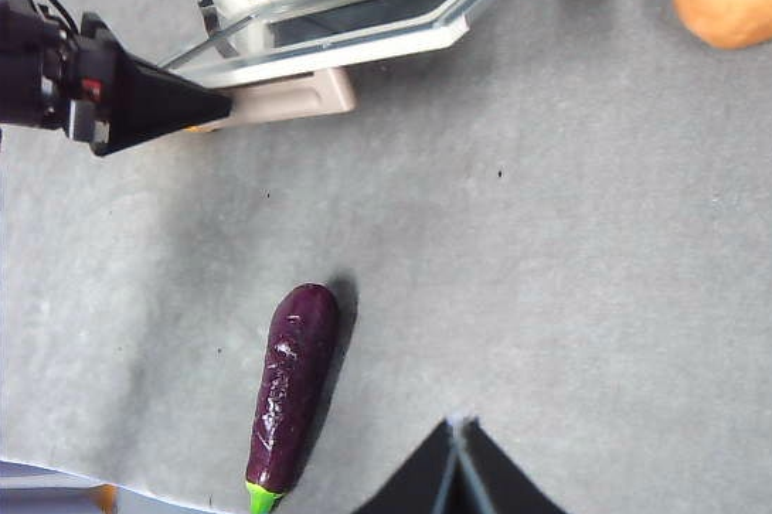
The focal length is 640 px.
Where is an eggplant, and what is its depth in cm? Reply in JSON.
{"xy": [293, 385], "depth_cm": 43.8}
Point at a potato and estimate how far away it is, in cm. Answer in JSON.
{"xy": [751, 0], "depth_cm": 32.5}
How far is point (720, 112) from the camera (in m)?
0.368
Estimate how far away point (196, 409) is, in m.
0.524
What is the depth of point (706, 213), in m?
0.361
